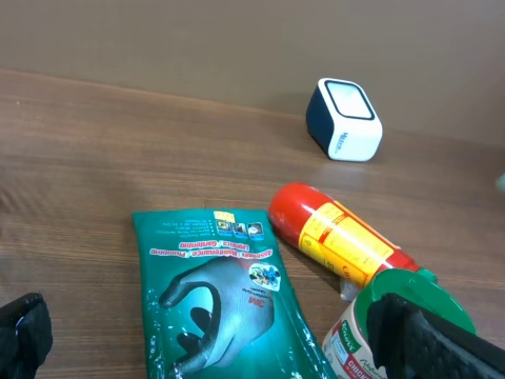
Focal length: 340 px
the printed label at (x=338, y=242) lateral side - right
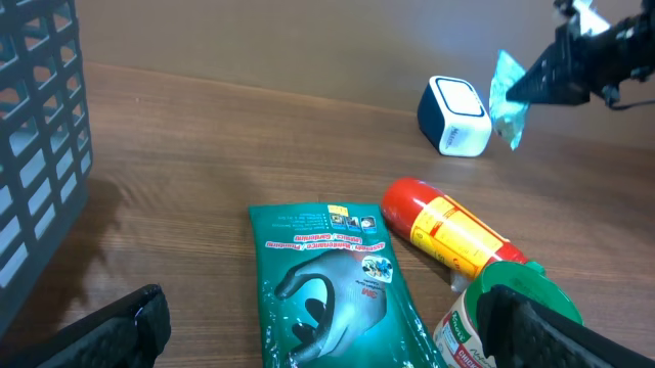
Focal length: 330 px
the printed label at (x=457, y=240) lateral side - right
